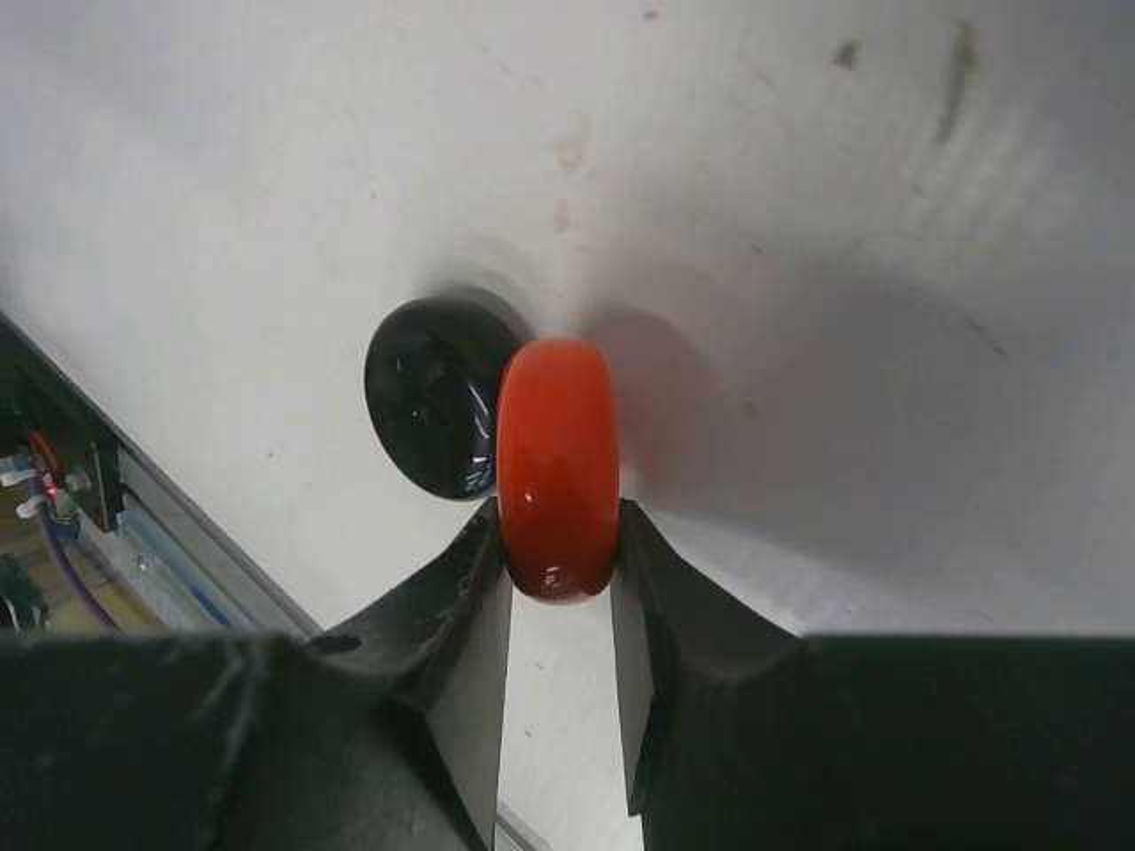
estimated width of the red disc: 2.0 centimeters
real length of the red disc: 4.5 centimeters
